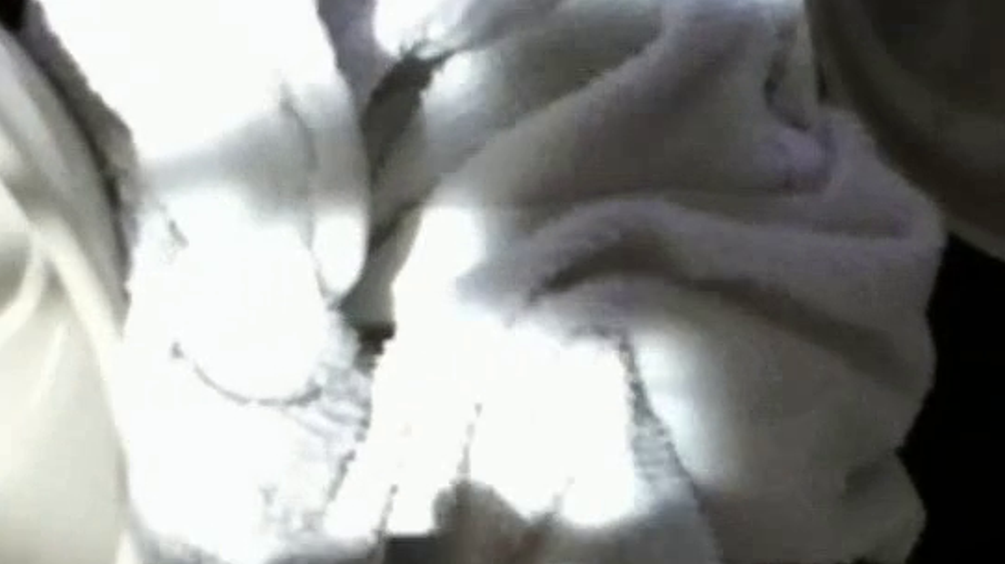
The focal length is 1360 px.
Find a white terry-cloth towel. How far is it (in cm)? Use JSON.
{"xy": [523, 325], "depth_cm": 17.9}
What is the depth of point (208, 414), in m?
0.176
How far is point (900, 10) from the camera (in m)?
0.238
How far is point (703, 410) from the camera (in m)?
0.182
